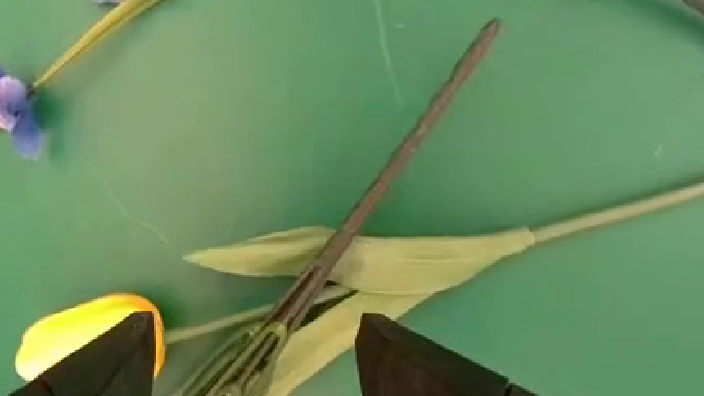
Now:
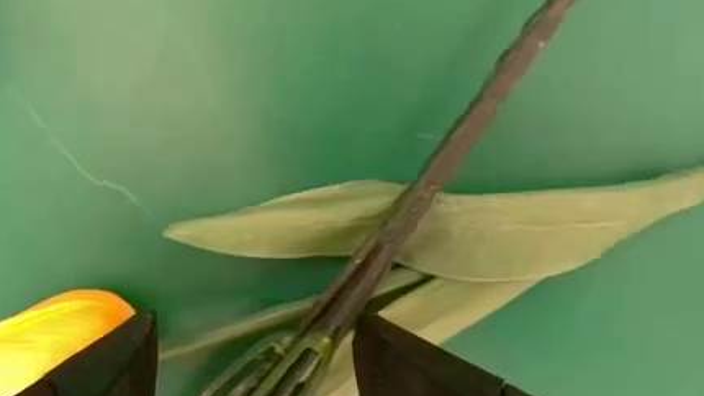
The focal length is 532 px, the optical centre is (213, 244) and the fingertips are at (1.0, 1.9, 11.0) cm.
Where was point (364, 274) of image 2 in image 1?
[311, 287]
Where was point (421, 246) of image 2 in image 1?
[347, 270]
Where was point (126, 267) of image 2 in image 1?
[151, 279]
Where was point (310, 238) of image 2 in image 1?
[275, 263]
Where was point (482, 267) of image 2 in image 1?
[385, 285]
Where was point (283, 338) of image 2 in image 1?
[255, 326]
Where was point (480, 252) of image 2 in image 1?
[384, 275]
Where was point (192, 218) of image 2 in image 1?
[199, 247]
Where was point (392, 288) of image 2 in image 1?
[330, 297]
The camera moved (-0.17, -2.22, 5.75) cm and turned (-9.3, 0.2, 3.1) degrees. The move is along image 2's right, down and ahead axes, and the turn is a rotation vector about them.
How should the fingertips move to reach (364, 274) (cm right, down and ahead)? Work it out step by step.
Match in image 1: (311, 287)
Lens distortion: small
With the camera's turn undone = (311, 287) rotated by (9.3, -0.2, -3.1) degrees = (309, 195)
Shift in y = 195 - 274 = -79 px
Pixels from centre = 195 - 244 = -49 px
Depth = (focal length * move down - pixels from centre * move ahead) / shift = (532 * (-2.22) - (-49) * 5.75) / (-79) = (-1181.04 - (-281.75)) / (-79) = -899.29 / (-79) = 11.4 cm
Right of the camera = (x - centre x) * depth / focal length = (364 - 213) * 11.4 / 532 = 3.2 cm
Down from the camera = (y - centre y) * depth / focal length = (274 - 244) * 11.4 / 532 = 0.6 cm
From the fingertips = (right, down, depth) - fingertips = (3.2, 0.6, 11.4) - (1.0, 1.9, 11.0) = (2.2, -1.3, 0.4) cm
Between the fingers? maybe
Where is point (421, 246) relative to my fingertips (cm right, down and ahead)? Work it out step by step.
Match in image 1: (347, 270)
Lens distortion: small
With the camera's turn undone = (347, 270) rotated by (9.3, -0.2, -3.1) degrees = (345, 176)
Shift in x = 345 - 421 = -76 px
Pixels from centre = 345 - 213 = 132 px
Depth = (focal length * move right - pixels from centre * move ahead) / shift = (532 * (-0.17) - 132 * 5.75) / (-76) = (-90.44 - 759) / (-76) = -849.44 / (-76) = 11.2 cm
Right of the camera = (x - centre x) * depth / focal length = (421 - 213) * 11.2 / 532 = 4.4 cm
Down from the camera = (y - centre y) * depth / focal length = (246 - 244) * 11.2 / 532 = 0.0 cm
From the fingertips = (right, down, depth) - fingertips = (4.4, 0.0, 11.2) - (1.0, 1.9, 11.0) = (3.4, -1.9, 0.2) cm
Between the fingers? maybe
